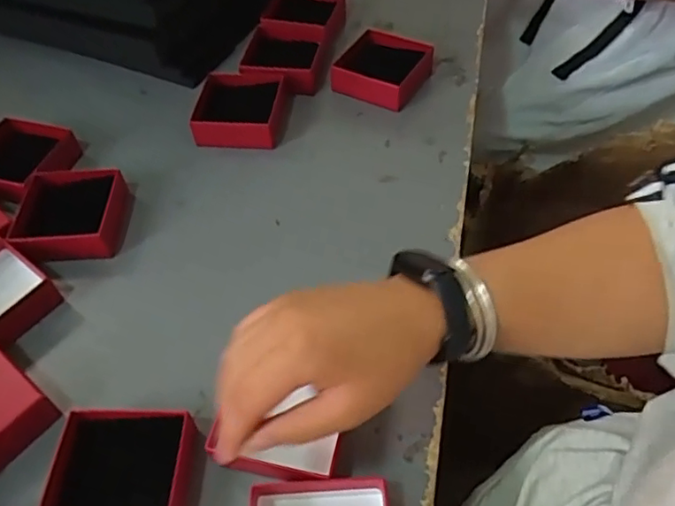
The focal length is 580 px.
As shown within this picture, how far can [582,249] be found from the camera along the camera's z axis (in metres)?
0.364

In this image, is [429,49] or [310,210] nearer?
[310,210]

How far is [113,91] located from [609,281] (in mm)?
606

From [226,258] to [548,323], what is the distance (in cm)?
28.9

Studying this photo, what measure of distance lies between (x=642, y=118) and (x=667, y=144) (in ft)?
0.458

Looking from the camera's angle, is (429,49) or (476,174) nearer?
(429,49)

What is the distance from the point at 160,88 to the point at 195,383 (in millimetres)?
404

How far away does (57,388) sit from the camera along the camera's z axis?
0.455 metres

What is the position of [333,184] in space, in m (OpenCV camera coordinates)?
(-0.005, -0.069, 0.578)

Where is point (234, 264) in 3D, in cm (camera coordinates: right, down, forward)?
(-9.5, 1.1, 52.8)

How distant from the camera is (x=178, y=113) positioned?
2.185 ft

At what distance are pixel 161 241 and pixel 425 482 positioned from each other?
0.317m

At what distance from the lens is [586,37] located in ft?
3.078

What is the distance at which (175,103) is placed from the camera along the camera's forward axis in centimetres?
67.8

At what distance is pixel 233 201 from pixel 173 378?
0.188m

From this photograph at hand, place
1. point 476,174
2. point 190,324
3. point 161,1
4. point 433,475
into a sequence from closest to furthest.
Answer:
point 433,475, point 190,324, point 161,1, point 476,174

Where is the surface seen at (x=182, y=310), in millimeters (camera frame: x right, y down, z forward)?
(-135, 50, 497)

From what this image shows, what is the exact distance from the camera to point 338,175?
0.583 m

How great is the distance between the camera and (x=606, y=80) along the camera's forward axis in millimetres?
880

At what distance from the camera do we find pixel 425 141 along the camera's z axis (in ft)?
2.012

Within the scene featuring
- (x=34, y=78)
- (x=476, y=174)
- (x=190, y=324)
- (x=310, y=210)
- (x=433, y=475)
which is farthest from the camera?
(x=476, y=174)

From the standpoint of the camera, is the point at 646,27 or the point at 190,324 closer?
the point at 190,324

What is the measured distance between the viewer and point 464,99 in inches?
26.22
